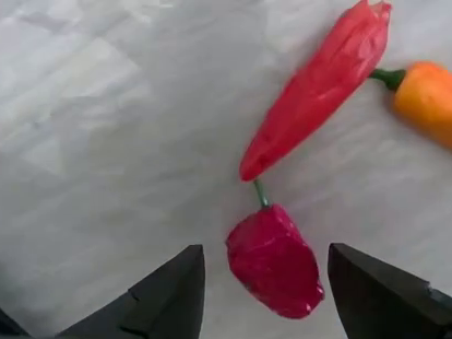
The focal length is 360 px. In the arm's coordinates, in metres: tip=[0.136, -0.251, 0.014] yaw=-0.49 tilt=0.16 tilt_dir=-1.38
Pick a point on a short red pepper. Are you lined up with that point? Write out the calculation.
Short red pepper: pixel (273, 260)
Going straight down, the gripper lands at: (264, 262)
Offset right in the image ≈ 0.000 m
Offset up in the image ≈ 0.006 m
Image right, in the arm's axes = (cos(yaw), sin(yaw)) = (cos(-0.49), sin(-0.49)) = (0.882, -0.471)
Image up, in the arm's axes = (-sin(yaw), cos(yaw)) = (0.471, 0.882)
Move = offset right · image right + offset up · image up = 0.000 · (0.882, -0.471) + 0.006 · (0.471, 0.882) = (0.003, 0.005) m
Target = tip + move = (0.136, -0.251) + (0.003, 0.005) = (0.139, -0.246) m
Distance to move = √(0.003² + 0.005²) = 0.006 m
Lined up (within 0.02 m)? 0.006 < 0.02, so yes
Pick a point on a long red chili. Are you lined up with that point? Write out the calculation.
Long red chili: pixel (317, 88)
Going straight down, the gripper lands at: (264, 262)
Offset right in the image ≈ 0.011 m
Offset up in the image ≈ 0.051 m
Image right, in the arm's axes = (cos(yaw), sin(yaw)) = (cos(-0.49), sin(-0.49)) = (0.882, -0.471)
Image up, in the arm's axes = (-sin(yaw), cos(yaw)) = (0.471, 0.882)
Move = offset right · image right + offset up · image up = 0.011 · (0.882, -0.471) + 0.051 · (0.471, 0.882) = (0.034, 0.040) m
Target = tip + move = (0.136, -0.251) + (0.034, 0.040) = (0.170, -0.211) m
Distance to move = √(0.034² + 0.040²) = 0.052 m
Lined up (within 0.02 m)? 0.052 ≥ 0.02, so no
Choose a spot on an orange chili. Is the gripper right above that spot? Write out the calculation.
Orange chili: pixel (450, 105)
Going straight down, the gripper lands at: (264, 262)
Offset right in the image ≈ 0.048 m
Offset up in the image ≈ 0.047 m
Image right, in the arm's axes = (cos(yaw), sin(yaw)) = (cos(-0.49), sin(-0.49)) = (0.882, -0.471)
Image up, in the arm's axes = (-sin(yaw), cos(yaw)) = (0.471, 0.882)
Move = offset right · image right + offset up · image up = 0.048 · (0.882, -0.471) + 0.047 · (0.471, 0.882) = (0.064, 0.019) m
Target = tip + move = (0.136, -0.251) + (0.064, 0.019) = (0.200, -0.232) m
Distance to move = √(0.064² + 0.019²) = 0.067 m
Lined up (within 0.02 m)? 0.067 ≥ 0.02, so no
